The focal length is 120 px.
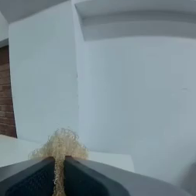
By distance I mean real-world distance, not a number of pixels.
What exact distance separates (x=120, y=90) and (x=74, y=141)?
1.760ft

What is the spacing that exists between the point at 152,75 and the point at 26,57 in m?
0.646

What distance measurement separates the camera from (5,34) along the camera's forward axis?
1.677ft

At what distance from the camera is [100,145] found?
0.674 m

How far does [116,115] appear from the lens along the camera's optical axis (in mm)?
642

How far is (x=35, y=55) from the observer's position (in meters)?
0.488

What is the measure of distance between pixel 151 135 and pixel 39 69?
68.0cm

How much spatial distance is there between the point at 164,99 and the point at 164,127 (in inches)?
5.87

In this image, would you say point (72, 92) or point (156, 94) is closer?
point (72, 92)

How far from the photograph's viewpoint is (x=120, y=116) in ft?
2.107

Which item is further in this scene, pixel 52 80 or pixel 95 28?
pixel 95 28

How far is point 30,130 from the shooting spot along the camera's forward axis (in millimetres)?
554

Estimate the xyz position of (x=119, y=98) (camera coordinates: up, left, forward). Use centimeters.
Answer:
(-0.4, -11.2, 63.0)

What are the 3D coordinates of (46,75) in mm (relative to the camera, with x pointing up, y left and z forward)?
(106, 230, 499)

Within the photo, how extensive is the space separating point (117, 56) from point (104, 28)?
0.158 metres

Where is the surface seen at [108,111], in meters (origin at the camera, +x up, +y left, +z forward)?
(-0.074, -0.059, 0.644)

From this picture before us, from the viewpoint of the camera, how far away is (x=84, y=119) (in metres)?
0.580

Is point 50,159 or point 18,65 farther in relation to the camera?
point 18,65

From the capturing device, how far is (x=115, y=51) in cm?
59.8

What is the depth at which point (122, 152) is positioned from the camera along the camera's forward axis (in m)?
0.671

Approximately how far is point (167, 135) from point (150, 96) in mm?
241
